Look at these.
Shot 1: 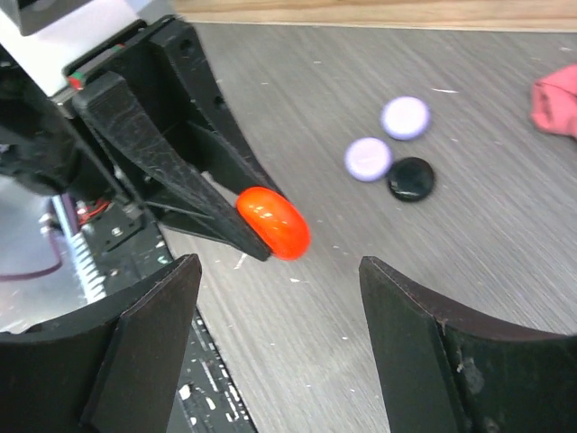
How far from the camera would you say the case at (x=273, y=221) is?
~19.0 centimetres
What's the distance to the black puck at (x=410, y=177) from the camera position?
~36.2 centimetres
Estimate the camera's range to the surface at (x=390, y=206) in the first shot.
~38.0 centimetres
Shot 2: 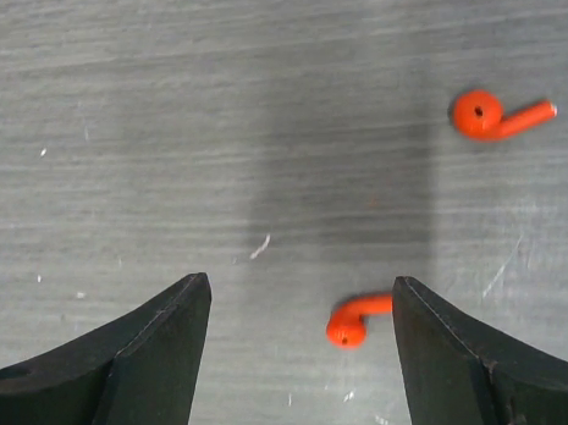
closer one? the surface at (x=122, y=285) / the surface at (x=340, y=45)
the surface at (x=340, y=45)
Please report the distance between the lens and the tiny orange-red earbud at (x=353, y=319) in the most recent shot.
~18.4 centimetres
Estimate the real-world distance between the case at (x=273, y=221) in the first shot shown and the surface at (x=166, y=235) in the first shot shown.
~29.9 centimetres
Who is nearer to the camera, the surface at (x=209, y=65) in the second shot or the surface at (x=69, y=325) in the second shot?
the surface at (x=209, y=65) in the second shot
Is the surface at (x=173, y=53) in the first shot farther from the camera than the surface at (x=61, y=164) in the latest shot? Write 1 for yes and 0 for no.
0
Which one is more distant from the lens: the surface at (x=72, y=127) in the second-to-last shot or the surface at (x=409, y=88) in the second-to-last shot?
the surface at (x=409, y=88) in the second-to-last shot
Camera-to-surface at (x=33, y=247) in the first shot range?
~50.6 centimetres
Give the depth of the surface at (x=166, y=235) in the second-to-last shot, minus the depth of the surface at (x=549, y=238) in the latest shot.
28.4 centimetres
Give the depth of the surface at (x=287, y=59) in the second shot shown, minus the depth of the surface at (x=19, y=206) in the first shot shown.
-35.8 centimetres
